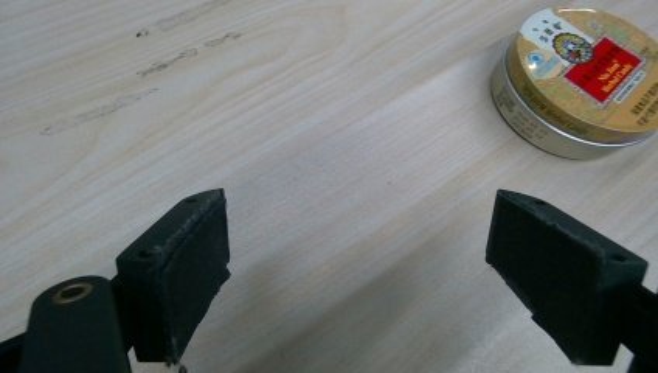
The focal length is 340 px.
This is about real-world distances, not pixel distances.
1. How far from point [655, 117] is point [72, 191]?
approx 230 mm
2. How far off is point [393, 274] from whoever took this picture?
I'd estimate 124 mm.
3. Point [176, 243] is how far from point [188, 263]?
Best guess: 6 mm.
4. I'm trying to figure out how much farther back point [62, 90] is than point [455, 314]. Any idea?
29 mm, approximately.
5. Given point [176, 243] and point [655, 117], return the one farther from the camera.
My answer is point [655, 117].
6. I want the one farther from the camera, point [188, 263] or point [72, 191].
Point [72, 191] sits farther back.
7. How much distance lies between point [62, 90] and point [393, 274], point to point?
Around 163 mm, point to point.
